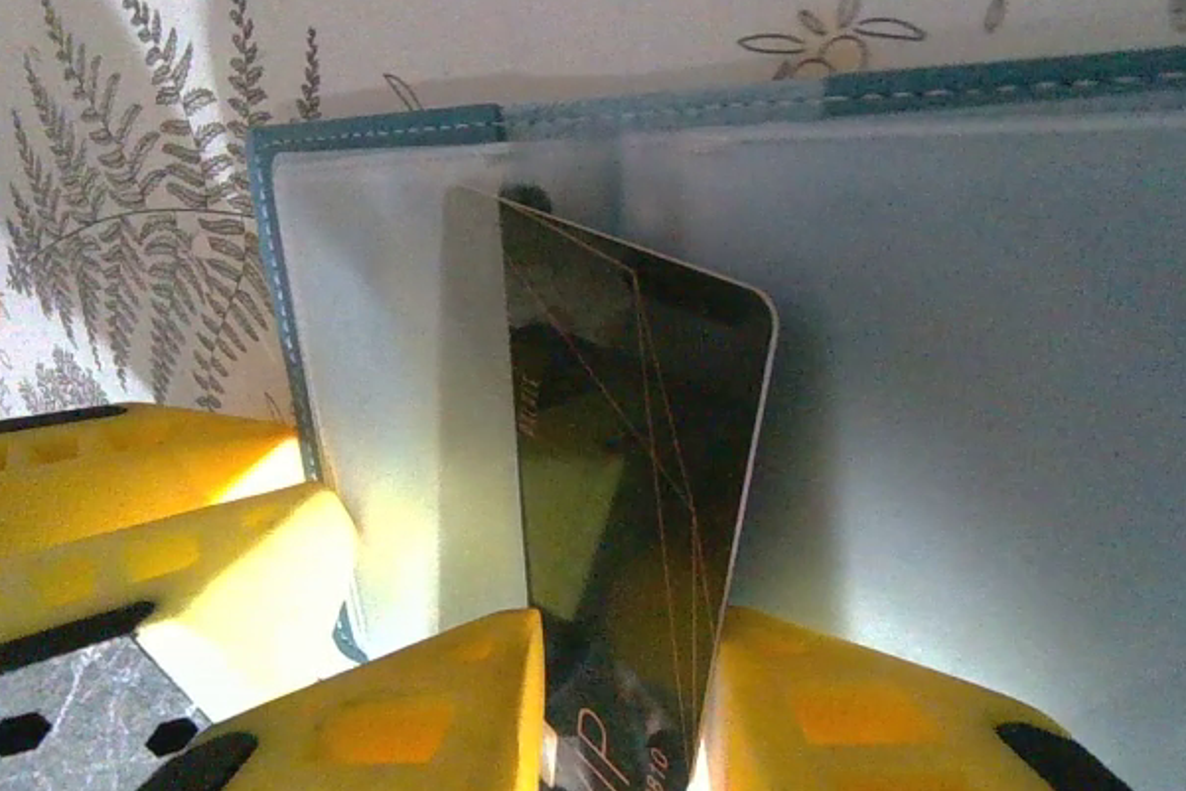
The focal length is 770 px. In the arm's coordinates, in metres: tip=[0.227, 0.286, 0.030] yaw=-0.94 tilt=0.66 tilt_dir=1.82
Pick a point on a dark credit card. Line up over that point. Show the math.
Dark credit card: pixel (624, 413)
Where the gripper would land: (627, 640)
Gap right in the image ≈ -0.001 m
Gap up in the image ≈ 0.028 m
Image right, in the arm's axes = (cos(yaw), sin(yaw)) = (cos(-0.94), sin(-0.94)) = (0.590, -0.808)
Image up, in the arm's axes = (-sin(yaw), cos(yaw)) = (0.808, 0.590)
Move = gap right × image right + gap up × image up = -0.001 × (0.590, -0.808) + 0.028 × (0.808, 0.590) = (0.022, 0.017) m
Goal = tip + move = (0.227, 0.286) + (0.022, 0.017) = (0.249, 0.303) m
Distance to move = √(0.022² + 0.017²) = 0.028 m
Lined up before the move (within 0.02 m)? 0.028 ≥ 0.02, so no
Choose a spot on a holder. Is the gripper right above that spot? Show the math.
Holder: pixel (962, 83)
Where the gripper would land: (627, 640)
Gap right in the image ≈ 0.031 m
Gap up in the image ≈ 0.063 m
Image right, in the arm's axes = (cos(yaw), sin(yaw)) = (cos(-0.94), sin(-0.94)) = (0.590, -0.808)
Image up, in the arm's axes = (-sin(yaw), cos(yaw)) = (0.808, 0.590)
Move = gap right × image right + gap up × image up = 0.031 × (0.590, -0.808) + 0.063 × (0.808, 0.590) = (0.069, 0.012) m
Goal = tip + move = (0.227, 0.286) + (0.069, 0.012) = (0.296, 0.298) m
Distance to move = √(0.069² + 0.012²) = 0.070 m
Lined up (within 0.02 m)? 0.070 ≥ 0.02, so no
